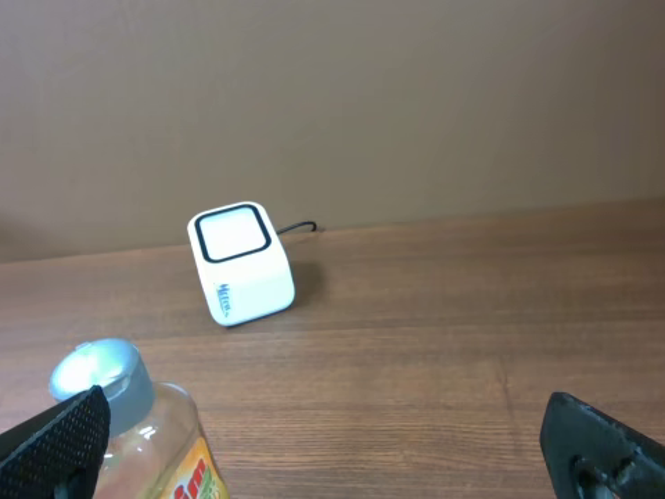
Pixel (x=546, y=368) sits 345 millimetres from the camera.
Pixel (x=110, y=207) sits 654 millimetres from the camera.
Pixel (x=103, y=103) sits 582 millimetres from the camera.
